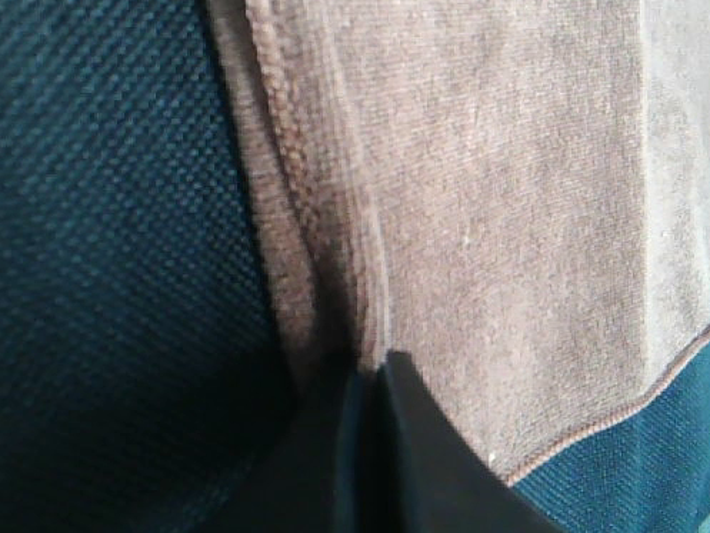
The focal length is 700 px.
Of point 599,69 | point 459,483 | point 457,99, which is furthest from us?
point 599,69

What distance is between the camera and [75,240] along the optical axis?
91 mm

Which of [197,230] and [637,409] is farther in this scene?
[637,409]

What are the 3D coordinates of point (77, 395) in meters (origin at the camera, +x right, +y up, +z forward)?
(-0.036, -0.017, 0.094)

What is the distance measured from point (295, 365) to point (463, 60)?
72mm

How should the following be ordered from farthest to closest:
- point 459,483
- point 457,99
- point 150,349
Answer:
point 457,99 → point 150,349 → point 459,483

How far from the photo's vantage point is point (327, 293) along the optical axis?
0.120 meters

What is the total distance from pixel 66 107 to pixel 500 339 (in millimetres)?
110

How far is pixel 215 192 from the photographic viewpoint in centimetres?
10.5

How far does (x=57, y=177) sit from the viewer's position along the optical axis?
3.48 inches

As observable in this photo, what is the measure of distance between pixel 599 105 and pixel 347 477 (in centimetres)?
13.9

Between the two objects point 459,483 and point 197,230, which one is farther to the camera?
point 197,230

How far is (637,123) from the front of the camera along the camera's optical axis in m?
0.203

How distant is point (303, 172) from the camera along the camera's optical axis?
0.369ft

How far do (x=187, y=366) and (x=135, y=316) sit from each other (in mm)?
12

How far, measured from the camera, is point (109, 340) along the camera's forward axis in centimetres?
9.6

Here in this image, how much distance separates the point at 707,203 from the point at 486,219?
5.71 inches

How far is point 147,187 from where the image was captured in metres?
0.097

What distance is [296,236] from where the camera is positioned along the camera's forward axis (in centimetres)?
11.5

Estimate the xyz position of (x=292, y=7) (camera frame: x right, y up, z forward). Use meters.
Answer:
(-0.010, 0.040, 0.107)

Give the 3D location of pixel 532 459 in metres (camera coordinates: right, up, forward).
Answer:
(0.044, -0.048, 0.181)

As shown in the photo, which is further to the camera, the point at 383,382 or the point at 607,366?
the point at 607,366

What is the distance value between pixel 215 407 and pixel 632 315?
0.473 feet
